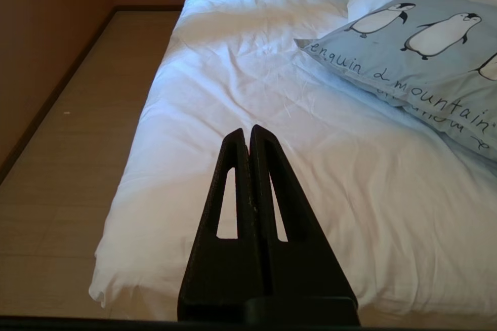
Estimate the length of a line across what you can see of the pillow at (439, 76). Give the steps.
Real size ≈ 23.5 cm
Opposite edges: (417, 117), (481, 3)
Apparent size = √((481 − 417)² + (117 − 3)²) = 131 px
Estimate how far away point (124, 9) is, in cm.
249.2
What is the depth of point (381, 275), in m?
0.41
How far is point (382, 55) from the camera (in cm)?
57.7
